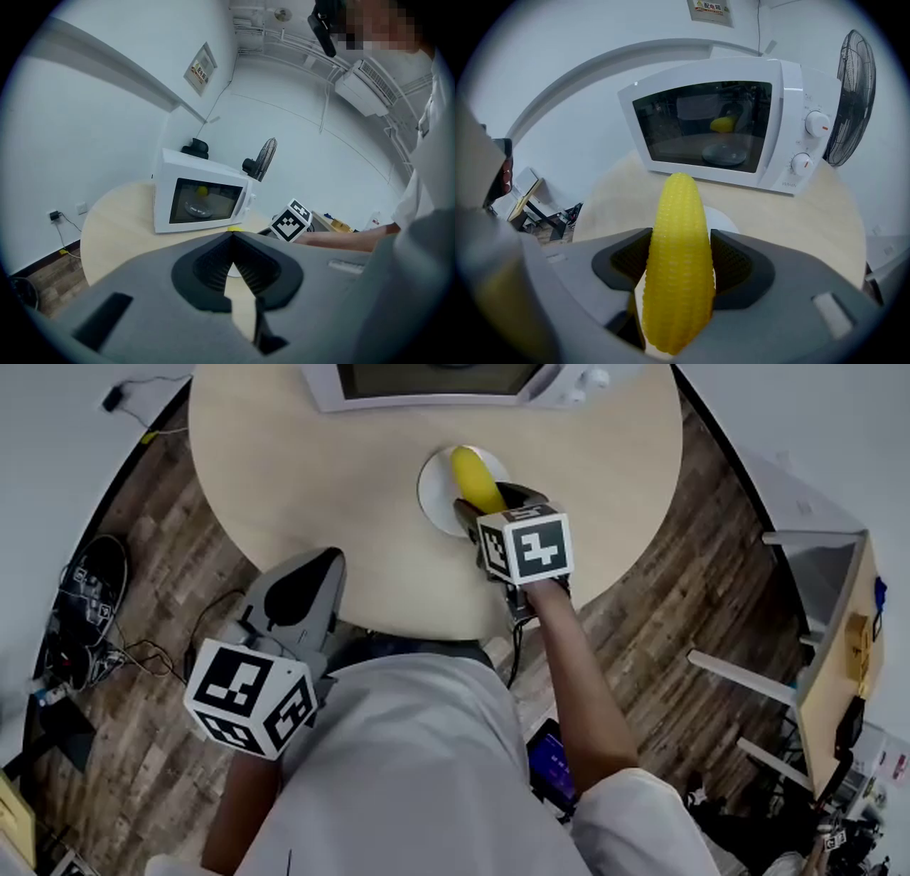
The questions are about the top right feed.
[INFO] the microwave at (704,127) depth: 7.5 inches.
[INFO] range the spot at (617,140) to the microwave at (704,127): 26.7 inches.
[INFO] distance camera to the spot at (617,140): 25.3 inches.
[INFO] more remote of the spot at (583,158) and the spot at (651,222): The spot at (583,158).
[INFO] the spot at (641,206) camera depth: 10.1 inches.
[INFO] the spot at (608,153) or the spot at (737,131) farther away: The spot at (608,153).
